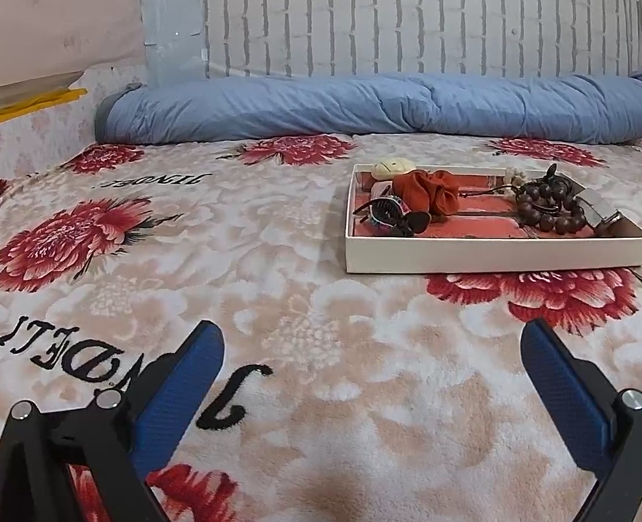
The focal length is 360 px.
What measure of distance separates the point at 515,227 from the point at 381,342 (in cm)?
24.2

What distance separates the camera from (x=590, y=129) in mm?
739

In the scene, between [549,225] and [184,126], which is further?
[184,126]

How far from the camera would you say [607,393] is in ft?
0.20

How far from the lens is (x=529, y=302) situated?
0.856 feet

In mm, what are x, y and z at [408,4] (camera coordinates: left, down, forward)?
(-283, -899, 1022)

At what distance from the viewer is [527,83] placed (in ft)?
2.75

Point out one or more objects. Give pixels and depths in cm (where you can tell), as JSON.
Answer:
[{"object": "rolled blue quilt", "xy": [400, 107], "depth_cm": 82.4}, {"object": "dark wooden bead bracelet", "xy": [550, 204]}, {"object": "shallow white tray", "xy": [494, 253], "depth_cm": 28.8}, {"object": "floral blanket", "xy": [253, 271], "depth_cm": 32.6}, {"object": "orange scrunchie", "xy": [426, 192], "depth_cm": 36.8}]

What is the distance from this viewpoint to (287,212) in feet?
1.44

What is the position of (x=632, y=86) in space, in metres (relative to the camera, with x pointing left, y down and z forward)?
(-0.923, -0.506, 0.690)

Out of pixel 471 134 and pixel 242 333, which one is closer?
pixel 242 333

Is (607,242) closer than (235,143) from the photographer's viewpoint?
Yes

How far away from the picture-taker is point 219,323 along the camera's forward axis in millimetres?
268

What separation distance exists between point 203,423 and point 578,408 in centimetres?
18.6

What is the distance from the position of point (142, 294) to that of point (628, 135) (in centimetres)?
117.7

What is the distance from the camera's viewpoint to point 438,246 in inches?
11.46

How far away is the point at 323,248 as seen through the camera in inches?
14.26

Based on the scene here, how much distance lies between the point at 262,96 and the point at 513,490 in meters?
0.95
